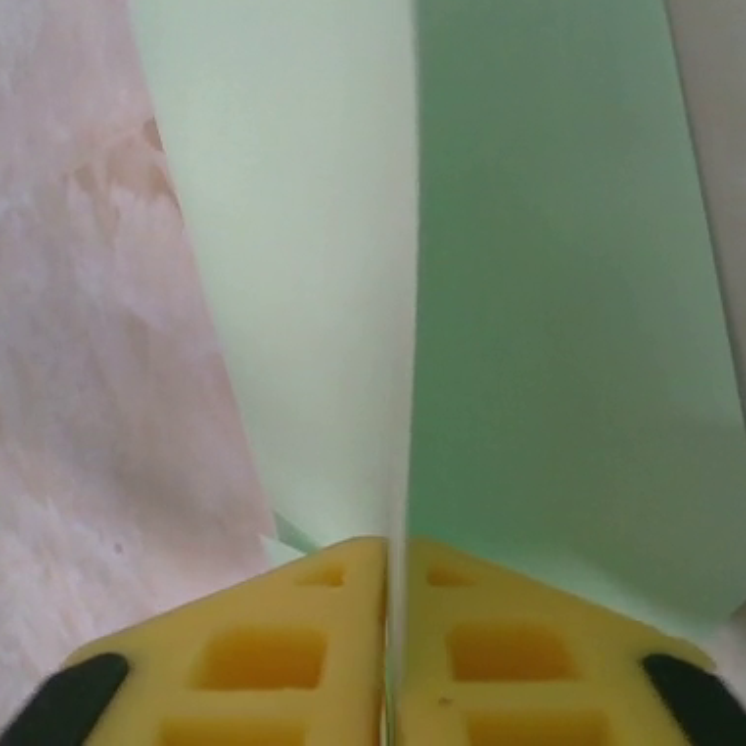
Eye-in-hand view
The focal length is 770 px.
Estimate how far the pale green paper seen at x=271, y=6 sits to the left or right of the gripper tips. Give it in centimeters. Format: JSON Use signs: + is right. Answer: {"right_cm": -1.9}
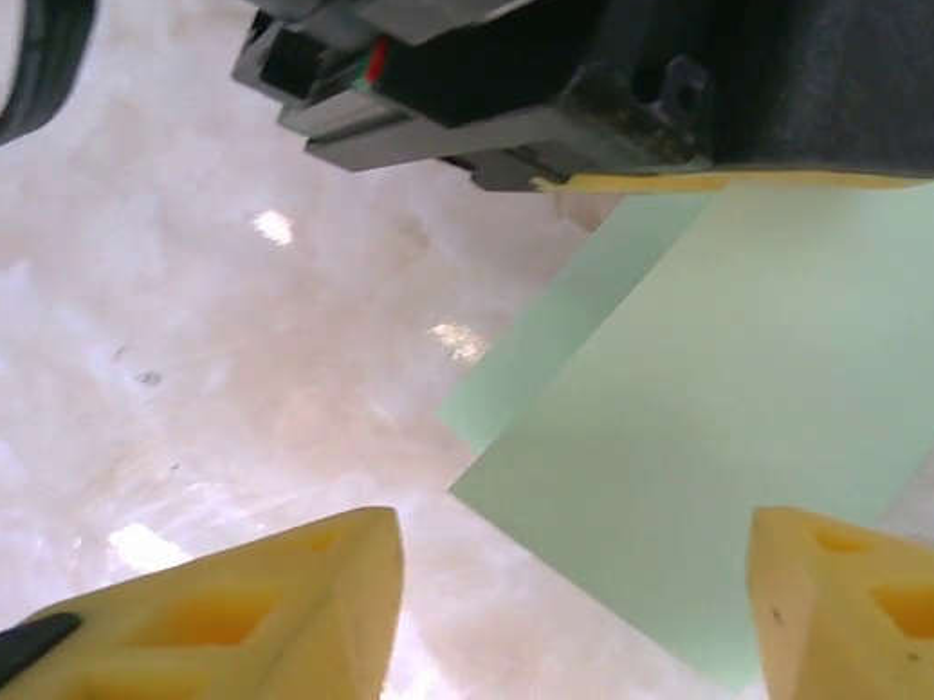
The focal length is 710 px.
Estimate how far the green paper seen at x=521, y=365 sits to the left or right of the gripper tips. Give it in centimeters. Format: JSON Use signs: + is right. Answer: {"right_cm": -1.2}
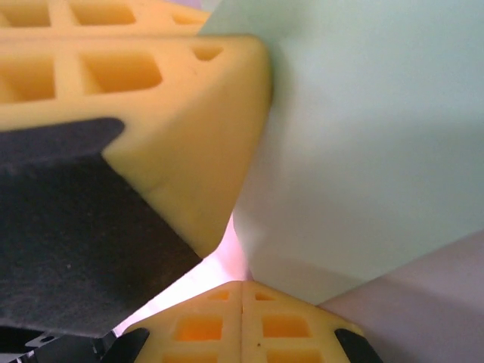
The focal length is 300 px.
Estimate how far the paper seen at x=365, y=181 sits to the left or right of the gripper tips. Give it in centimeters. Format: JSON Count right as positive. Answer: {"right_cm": 2.2}
